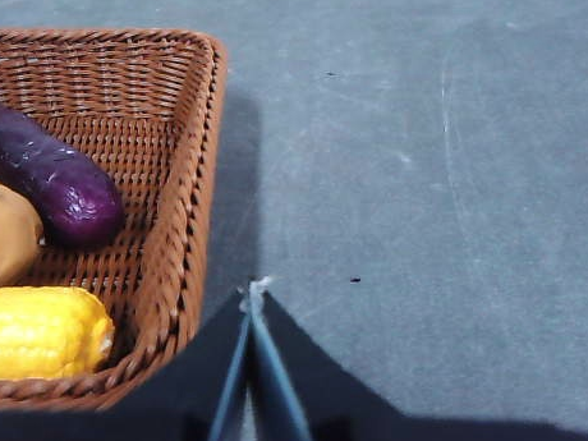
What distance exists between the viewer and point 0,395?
16.4 cm

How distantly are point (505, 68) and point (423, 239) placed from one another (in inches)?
9.77

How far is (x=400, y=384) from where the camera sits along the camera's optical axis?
0.26 meters

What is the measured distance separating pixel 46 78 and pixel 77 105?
26 mm

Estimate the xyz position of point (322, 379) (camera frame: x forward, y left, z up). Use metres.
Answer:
(0.090, -0.004, -0.024)

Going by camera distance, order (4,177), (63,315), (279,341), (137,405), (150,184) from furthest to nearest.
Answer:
(150,184) > (4,177) > (63,315) > (279,341) > (137,405)

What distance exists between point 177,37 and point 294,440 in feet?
1.11

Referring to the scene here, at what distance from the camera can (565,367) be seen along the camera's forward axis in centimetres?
26.6

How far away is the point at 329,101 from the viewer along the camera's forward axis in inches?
17.57

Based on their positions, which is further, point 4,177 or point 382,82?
point 382,82

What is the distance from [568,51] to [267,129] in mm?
303

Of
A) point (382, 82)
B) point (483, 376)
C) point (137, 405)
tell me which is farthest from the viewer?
point (382, 82)

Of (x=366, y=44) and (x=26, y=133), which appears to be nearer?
(x=26, y=133)

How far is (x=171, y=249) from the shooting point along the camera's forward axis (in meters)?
0.22

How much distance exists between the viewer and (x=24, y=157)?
0.912 feet

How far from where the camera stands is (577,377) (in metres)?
0.26

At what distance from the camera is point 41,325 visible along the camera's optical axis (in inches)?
7.89

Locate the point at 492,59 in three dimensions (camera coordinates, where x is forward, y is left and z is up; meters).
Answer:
(0.514, -0.174, 0.142)

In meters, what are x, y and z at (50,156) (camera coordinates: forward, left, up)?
(0.276, 0.120, 0.031)

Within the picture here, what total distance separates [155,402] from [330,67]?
44.4 centimetres

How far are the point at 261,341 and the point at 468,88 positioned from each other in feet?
1.34

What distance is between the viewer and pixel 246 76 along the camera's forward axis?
0.47m
